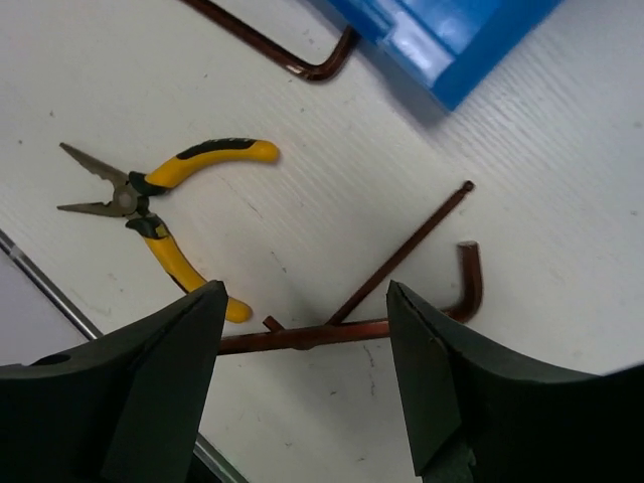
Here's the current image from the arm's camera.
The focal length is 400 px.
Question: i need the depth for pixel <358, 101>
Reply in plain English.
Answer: Somewhere near 208 millimetres.

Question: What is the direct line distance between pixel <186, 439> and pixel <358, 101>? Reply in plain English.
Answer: Just about 174 millimetres.

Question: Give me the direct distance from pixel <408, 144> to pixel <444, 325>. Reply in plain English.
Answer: Close to 131 millimetres.

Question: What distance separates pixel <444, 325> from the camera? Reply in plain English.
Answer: Around 100 millimetres.

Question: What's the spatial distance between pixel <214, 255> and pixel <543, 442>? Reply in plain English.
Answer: Looks like 221 millimetres.

